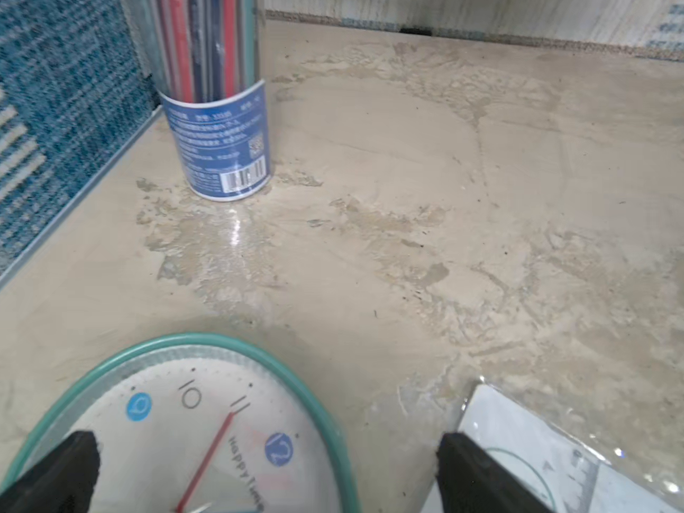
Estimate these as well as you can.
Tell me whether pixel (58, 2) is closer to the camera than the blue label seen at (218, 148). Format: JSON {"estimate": false}
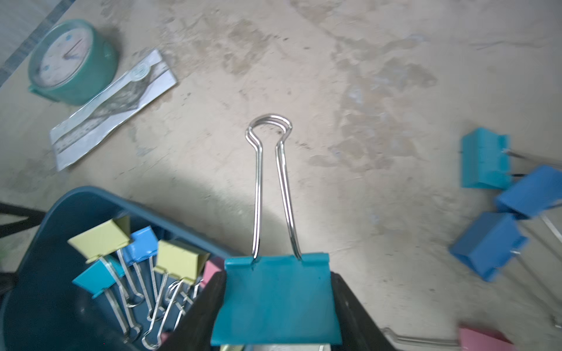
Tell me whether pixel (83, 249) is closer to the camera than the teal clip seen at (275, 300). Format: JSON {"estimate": false}
